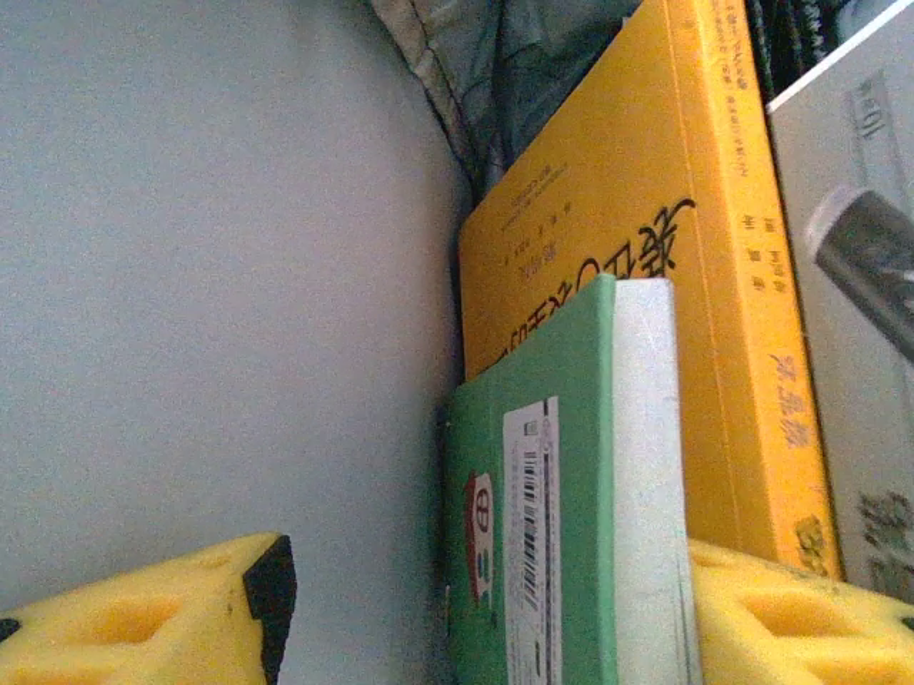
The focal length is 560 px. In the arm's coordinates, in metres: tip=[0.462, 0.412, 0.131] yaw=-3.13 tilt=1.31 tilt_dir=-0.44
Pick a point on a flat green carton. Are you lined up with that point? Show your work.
Flat green carton: at (550, 485)
Spot straight below the gripper: (527, 552)
Error right in the picture ≈ 0.008 m
Error up in the picture ≈ 0.013 m
Picture right, in the arm's axes = (cos(yaw), sin(yaw)) = (cos(-3.13), sin(-3.13)) = (-1.000, -0.012)
Picture up, in the arm's axes = (-sin(yaw), cos(yaw)) = (0.012, -1.000)
Move = error right × picture right + error up × picture up = 0.008 × (-1.000, -0.012) + 0.013 × (0.012, -1.000) = (-0.008, -0.013) m
New position = tip + move = (0.462, 0.412) + (-0.008, -0.013) = (0.454, 0.399) m
Distance to move = √((-0.008)² + (-0.013)²) = 0.015 m
Lined up (within 0.02 m)? 0.015 < 0.02, so yes
